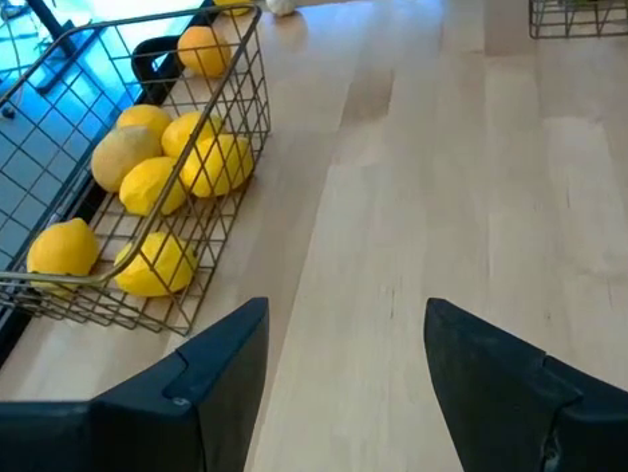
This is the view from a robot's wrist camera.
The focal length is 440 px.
Compute the depth of the spot at <542, 19> in camera coordinates. Measure in centimetres.
Answer: The camera is 48 cm from the spot at <542, 19>.
Compute the depth of the spot at <311, 258> in camera coordinates. Measure in centimetres.
Answer: The camera is 35 cm from the spot at <311, 258>.
Compute the depth of the spot at <173, 325> in camera coordinates. Measure in centimetres.
Answer: The camera is 34 cm from the spot at <173, 325>.
Compute the depth of the spot at <334, 364> in camera coordinates. Measure in centimetres.
Answer: The camera is 30 cm from the spot at <334, 364>.
